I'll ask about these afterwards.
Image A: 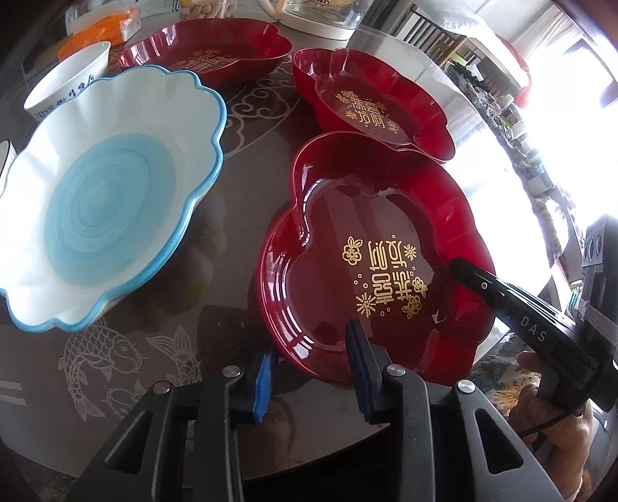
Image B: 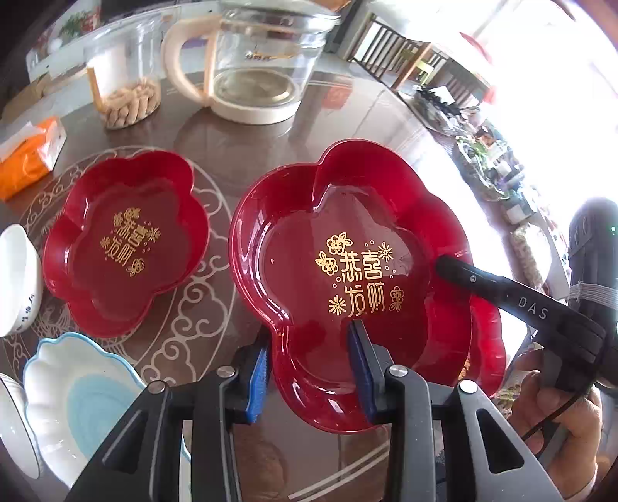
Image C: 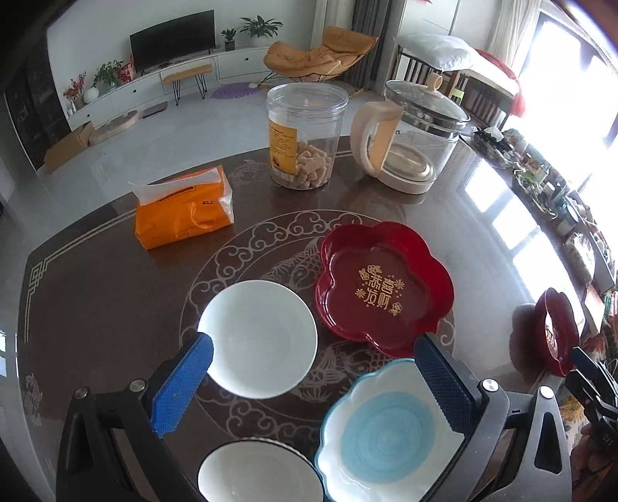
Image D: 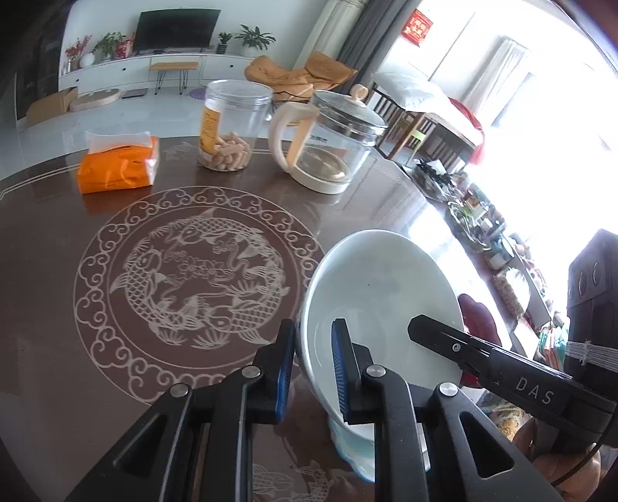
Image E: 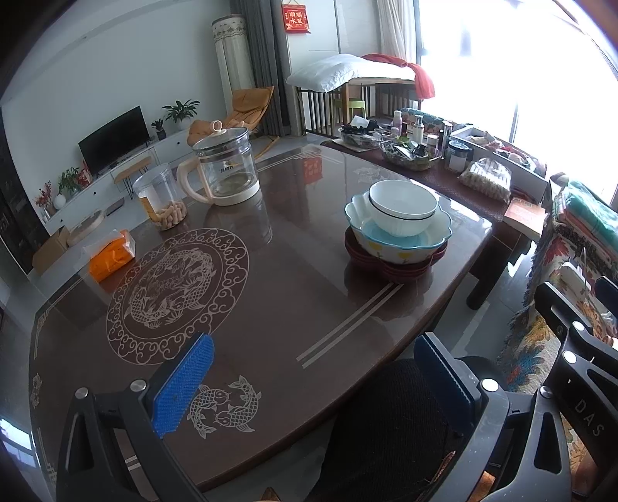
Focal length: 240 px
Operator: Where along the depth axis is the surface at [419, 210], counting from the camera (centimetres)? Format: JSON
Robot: {"estimate_cm": 35.0}
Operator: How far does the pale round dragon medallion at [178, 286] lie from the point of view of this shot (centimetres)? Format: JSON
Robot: {"estimate_cm": 41.8}
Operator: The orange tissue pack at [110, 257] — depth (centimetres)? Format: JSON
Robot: {"estimate_cm": 45.0}
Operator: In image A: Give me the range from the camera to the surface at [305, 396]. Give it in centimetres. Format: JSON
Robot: {"estimate_cm": 12.9}
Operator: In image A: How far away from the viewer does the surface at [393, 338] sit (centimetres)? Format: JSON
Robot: {"estimate_cm": 14.6}
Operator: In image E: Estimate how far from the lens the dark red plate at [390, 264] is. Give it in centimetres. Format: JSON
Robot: {"estimate_cm": 33.8}
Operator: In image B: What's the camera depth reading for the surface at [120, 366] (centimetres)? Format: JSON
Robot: {"estimate_cm": 11.5}
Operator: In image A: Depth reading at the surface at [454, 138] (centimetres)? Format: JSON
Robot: {"estimate_cm": 27.6}
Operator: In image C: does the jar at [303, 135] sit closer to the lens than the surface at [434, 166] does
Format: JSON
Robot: {"estimate": true}
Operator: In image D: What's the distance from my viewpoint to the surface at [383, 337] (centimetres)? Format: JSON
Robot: {"estimate_cm": 14.7}
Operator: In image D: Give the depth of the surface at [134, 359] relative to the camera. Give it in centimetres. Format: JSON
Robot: {"estimate_cm": 18.5}
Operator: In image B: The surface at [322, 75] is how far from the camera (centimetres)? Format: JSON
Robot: {"estimate_cm": 41.1}
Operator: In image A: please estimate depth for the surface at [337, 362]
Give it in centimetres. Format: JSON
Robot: {"estimate_cm": 12.3}
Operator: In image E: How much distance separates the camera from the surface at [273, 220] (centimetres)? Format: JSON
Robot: {"estimate_cm": 52.9}
